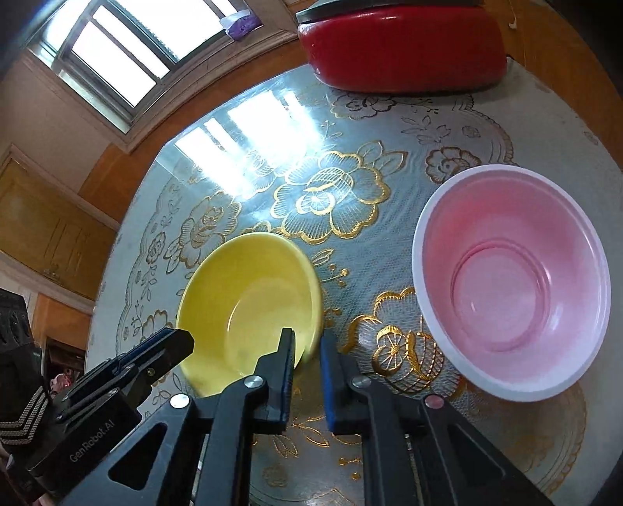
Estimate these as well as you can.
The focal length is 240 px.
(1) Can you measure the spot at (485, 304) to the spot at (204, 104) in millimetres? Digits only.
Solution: 1461
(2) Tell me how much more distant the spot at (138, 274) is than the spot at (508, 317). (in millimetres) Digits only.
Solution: 217
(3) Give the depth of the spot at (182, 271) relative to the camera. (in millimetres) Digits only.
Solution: 263
